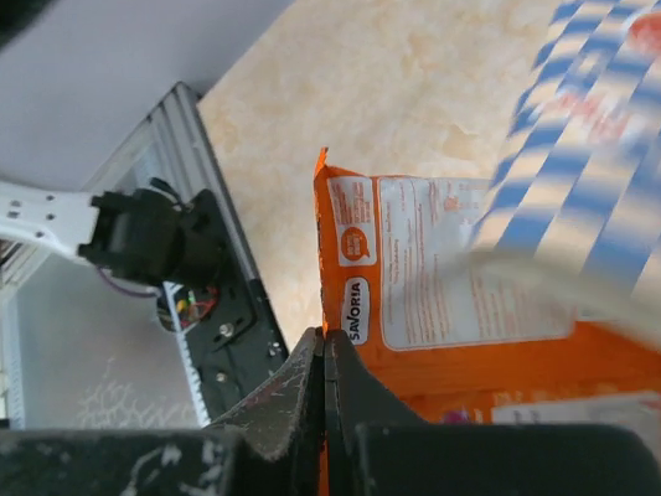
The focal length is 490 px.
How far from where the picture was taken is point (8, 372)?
30.76 inches

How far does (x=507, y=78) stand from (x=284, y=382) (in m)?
0.399

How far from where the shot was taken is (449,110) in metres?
0.444

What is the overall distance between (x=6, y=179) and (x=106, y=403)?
0.376 meters

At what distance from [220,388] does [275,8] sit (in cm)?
50.2

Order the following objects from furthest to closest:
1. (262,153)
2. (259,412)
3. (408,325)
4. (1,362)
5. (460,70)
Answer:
(1,362), (262,153), (460,70), (408,325), (259,412)

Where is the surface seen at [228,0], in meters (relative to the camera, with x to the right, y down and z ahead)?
(-0.135, -0.328, 0.654)

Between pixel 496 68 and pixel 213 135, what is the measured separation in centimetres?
36.5

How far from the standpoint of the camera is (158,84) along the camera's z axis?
2.336ft

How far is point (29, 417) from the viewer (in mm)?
713

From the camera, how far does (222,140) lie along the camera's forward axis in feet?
2.053

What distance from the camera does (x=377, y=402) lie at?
8.5 centimetres

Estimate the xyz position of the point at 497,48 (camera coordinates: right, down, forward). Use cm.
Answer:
(14.8, -17.6, 43.0)

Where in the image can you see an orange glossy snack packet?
(464, 287)

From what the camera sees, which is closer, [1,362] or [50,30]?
[50,30]

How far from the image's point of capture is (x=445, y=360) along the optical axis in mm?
162

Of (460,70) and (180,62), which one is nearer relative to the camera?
(460,70)

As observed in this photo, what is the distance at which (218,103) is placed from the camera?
0.651 meters
